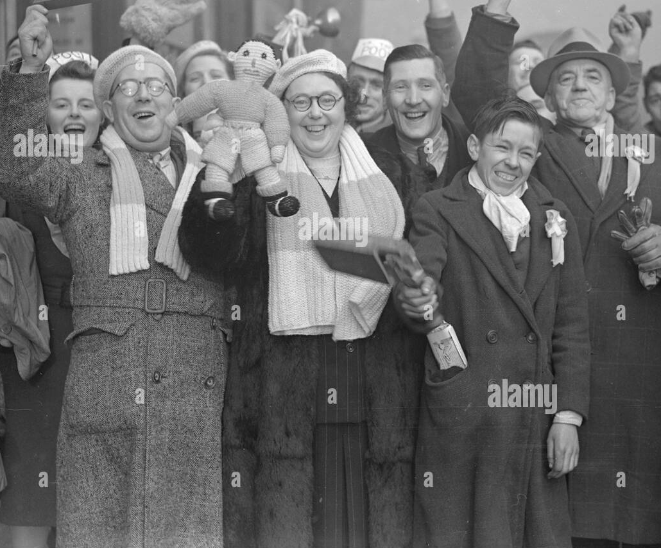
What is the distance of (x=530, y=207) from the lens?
146 inches

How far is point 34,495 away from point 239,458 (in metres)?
0.82

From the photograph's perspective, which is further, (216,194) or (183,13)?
(183,13)

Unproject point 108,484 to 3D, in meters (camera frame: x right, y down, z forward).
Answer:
(-0.77, 0.73, 3.57)

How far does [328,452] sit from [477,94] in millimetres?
1468

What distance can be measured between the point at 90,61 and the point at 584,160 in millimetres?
1943

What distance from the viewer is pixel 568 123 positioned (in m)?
3.95

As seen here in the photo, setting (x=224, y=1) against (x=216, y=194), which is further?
(x=224, y=1)

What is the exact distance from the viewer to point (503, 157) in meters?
3.66

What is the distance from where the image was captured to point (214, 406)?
3.67 m

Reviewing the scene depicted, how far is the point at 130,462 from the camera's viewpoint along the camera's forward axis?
3583 millimetres

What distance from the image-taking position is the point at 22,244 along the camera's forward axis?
3802 millimetres

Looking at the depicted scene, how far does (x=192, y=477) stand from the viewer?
3.63 meters

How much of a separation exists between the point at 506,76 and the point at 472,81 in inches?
5.2

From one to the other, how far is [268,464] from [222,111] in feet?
4.07

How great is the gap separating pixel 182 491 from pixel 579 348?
1.50m

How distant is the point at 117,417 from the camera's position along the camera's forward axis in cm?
356

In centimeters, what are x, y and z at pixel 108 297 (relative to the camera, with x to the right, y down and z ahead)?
(-77, 8, 357)

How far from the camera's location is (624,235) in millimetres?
3796

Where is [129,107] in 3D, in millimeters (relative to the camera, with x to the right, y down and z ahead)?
(-710, -589, 3629)
